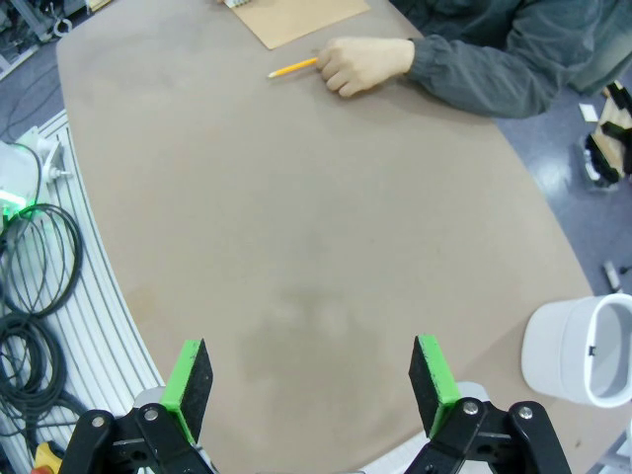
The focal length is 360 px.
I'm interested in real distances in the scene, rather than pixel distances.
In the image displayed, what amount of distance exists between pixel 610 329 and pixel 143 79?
0.790 metres

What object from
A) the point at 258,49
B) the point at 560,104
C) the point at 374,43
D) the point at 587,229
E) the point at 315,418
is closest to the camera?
the point at 315,418

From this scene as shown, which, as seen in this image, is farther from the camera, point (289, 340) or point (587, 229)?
point (587, 229)

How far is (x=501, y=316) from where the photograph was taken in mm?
433

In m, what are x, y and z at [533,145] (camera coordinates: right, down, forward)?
(1.061, -0.489, 1.483)

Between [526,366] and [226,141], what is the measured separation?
1.674 ft

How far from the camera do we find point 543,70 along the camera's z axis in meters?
0.415

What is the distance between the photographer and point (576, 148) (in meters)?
1.497

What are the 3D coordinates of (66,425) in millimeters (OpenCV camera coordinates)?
(-473, 339, 498)

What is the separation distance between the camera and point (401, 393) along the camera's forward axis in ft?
1.348

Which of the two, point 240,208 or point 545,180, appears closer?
point 240,208

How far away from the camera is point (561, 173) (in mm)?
1462

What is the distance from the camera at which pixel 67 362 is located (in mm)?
530

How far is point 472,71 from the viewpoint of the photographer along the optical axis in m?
0.430

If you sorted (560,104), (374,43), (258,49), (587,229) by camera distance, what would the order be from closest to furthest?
(374,43)
(258,49)
(587,229)
(560,104)

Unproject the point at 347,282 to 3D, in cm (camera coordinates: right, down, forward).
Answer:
(3.7, 4.6, 43.6)

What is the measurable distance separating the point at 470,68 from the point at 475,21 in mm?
141

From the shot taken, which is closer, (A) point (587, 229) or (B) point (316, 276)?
(B) point (316, 276)

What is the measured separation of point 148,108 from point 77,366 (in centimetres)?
47.3

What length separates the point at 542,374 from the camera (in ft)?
1.200

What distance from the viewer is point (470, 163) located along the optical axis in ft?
1.558

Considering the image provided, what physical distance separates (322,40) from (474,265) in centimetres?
41.1

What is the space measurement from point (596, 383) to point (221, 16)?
0.819 metres
